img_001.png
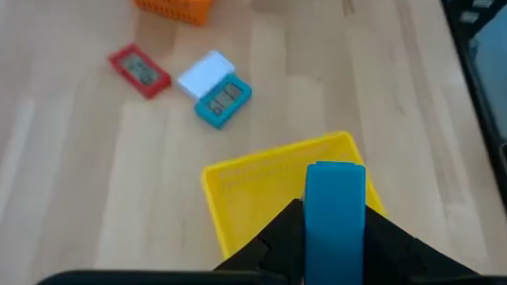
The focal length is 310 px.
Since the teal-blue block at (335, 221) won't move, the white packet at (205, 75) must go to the right in the image to meet it.
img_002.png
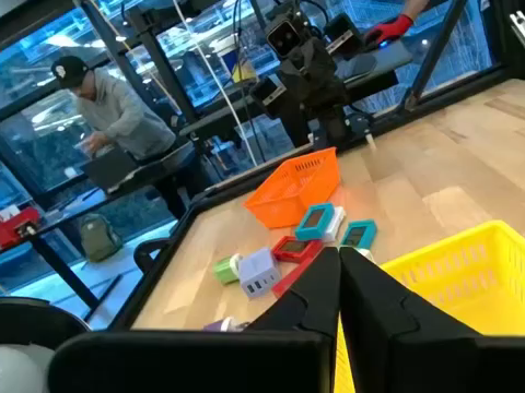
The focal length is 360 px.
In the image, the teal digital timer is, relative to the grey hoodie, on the right.
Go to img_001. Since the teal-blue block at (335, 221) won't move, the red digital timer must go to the right in the image to meet it.
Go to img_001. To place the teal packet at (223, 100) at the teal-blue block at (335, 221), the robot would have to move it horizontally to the right in the image.
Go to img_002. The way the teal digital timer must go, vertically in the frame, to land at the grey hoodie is up.
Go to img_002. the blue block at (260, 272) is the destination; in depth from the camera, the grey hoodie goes closer
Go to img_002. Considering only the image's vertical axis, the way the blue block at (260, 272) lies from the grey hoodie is down.
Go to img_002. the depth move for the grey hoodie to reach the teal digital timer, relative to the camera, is closer
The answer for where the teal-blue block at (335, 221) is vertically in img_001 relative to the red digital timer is down.
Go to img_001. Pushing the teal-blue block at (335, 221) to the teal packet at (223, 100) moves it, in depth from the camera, farther
